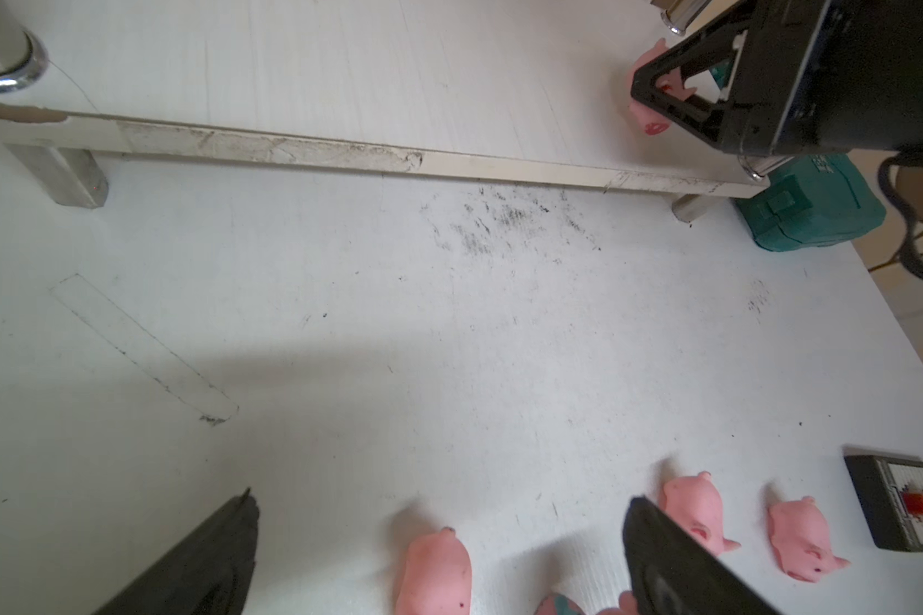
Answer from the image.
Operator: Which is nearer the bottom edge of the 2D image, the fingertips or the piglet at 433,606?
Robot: The piglet at 433,606 is nearer the bottom of the 2D image than the fingertips.
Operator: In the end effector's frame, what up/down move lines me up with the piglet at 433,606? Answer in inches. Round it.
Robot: You'd move 3 inches down.
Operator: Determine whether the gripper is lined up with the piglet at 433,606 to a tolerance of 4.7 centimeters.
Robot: No
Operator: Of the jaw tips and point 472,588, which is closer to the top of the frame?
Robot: The jaw tips are nearer the top of the frame than point 472,588.
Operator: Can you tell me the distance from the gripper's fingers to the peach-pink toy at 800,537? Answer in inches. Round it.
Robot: My estimate: 12 inches.
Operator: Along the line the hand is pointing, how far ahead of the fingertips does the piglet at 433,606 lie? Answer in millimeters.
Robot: About 18 millimeters along the axis.
